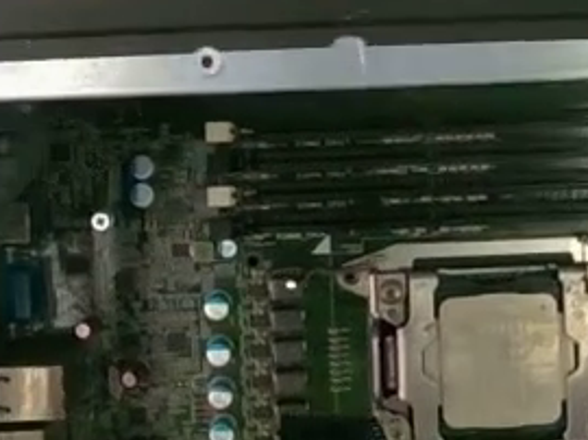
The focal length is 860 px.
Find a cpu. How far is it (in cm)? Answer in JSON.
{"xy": [499, 345], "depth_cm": 28.2}
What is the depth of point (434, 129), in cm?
29.0
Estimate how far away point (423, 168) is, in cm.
28.9
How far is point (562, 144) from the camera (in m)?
0.29
